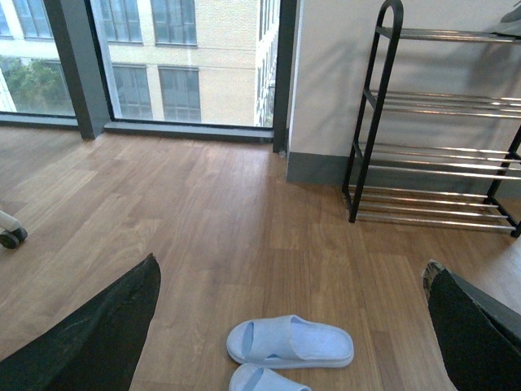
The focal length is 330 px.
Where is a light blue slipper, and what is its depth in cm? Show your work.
Pixel: (281, 342)
Endpoints: (226, 343), (351, 340)
Size in the image = √((351 - 226)² + (343 - 340)²) = 125 px
Real size ≈ 23.1 cm
Distance = focal length × real size / size in the image = 330 × 23.1 / 125 = 61.0 cm
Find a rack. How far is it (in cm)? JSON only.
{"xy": [383, 204], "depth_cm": 104.4}
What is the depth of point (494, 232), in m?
0.923
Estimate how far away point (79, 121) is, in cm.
144.6
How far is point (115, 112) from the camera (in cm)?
158.1
